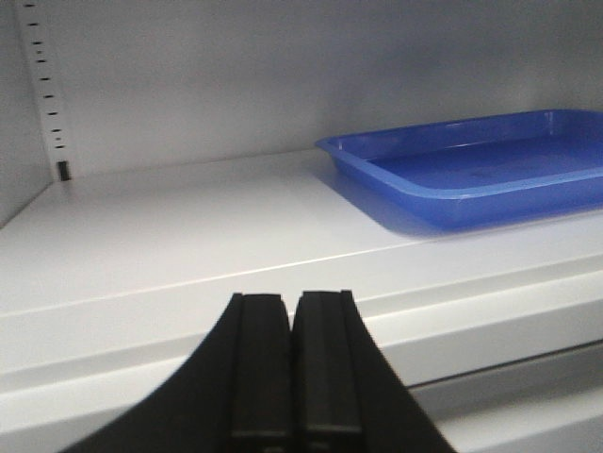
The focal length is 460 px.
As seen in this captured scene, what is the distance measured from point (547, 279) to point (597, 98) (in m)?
0.60

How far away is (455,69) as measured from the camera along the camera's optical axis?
650mm

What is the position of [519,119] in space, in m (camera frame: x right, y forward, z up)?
(0.272, 0.559, 0.103)

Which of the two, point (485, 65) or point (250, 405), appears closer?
point (250, 405)

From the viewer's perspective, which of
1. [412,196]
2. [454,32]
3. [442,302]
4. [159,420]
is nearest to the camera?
[159,420]

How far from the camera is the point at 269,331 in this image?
0.10m

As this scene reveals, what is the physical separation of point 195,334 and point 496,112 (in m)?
0.60

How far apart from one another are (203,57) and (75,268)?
344 mm

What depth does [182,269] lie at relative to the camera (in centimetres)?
29.8

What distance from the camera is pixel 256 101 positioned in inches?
23.72

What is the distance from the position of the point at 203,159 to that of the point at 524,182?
1.344 ft

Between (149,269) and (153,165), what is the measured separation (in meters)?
0.32

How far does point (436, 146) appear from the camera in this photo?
1.775 feet

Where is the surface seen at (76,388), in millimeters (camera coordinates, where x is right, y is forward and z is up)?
(-93, 204, -79)

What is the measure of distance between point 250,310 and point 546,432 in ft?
0.73

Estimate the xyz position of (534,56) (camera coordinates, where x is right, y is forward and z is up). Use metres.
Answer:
(0.348, 0.670, 0.214)

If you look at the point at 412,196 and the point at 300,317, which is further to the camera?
the point at 412,196

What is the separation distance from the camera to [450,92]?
0.66m

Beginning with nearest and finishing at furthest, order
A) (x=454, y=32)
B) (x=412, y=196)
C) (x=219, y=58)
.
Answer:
(x=412, y=196) → (x=219, y=58) → (x=454, y=32)

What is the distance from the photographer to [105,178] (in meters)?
0.56

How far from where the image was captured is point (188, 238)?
13.72 inches

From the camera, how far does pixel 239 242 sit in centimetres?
33.3

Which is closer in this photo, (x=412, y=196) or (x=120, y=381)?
(x=120, y=381)
